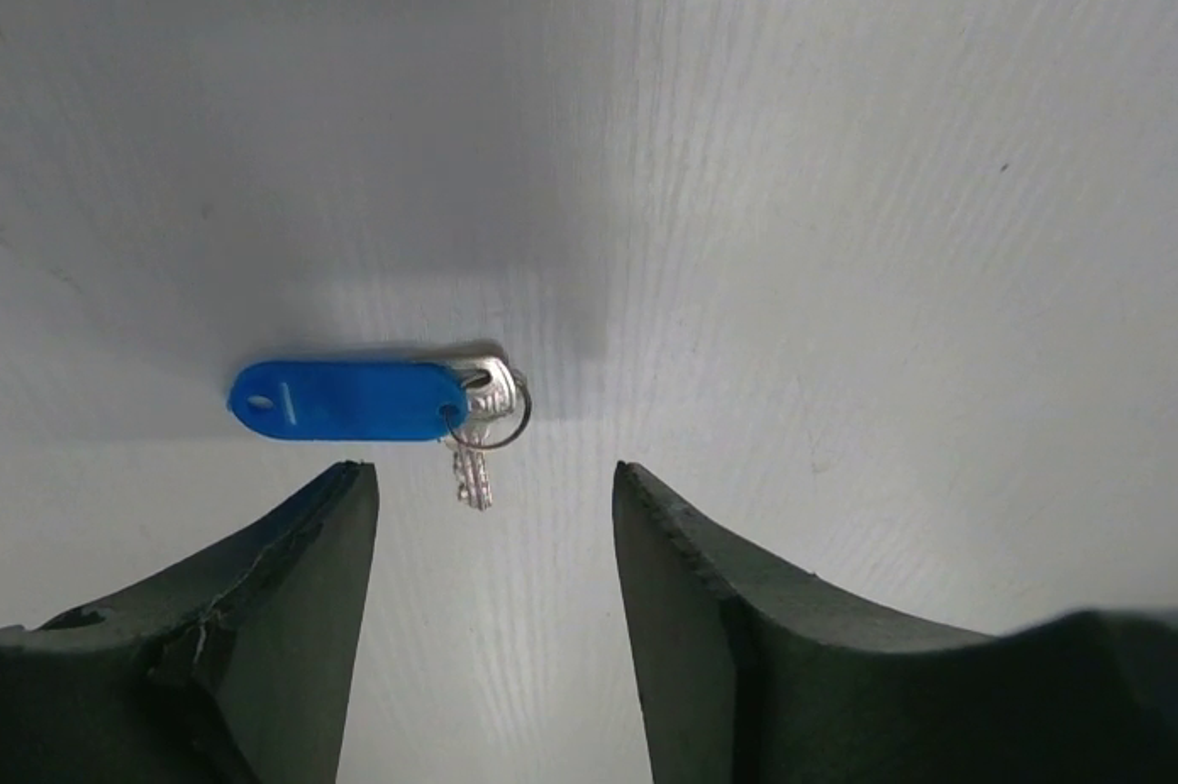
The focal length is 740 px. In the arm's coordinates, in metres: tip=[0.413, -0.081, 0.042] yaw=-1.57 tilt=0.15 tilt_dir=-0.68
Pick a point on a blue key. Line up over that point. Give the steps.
Blue key: at (392, 402)
Spot straight below the gripper: (484, 398)
Offset right in the image: about -0.020 m
Offset up in the image: about 0.006 m
Image right, in the arm's axes = (cos(yaw), sin(yaw)) = (cos(-1.57), sin(-1.57)) = (0.001, -1.000)
Image up, in the arm's axes = (-sin(yaw), cos(yaw)) = (1.000, 0.001)
Move = offset right * image right + offset up * image up = -0.020 * (0.001, -1.000) + 0.006 * (1.000, 0.001) = (0.006, 0.020) m
New position = tip + move = (0.413, -0.081) + (0.006, 0.020) = (0.419, -0.061) m
Length of the move = sqrt(0.006^2 + 0.020^2) = 0.021 m
Lined up before moving (within 0.02 m)? 0.021 >= 0.02, so no
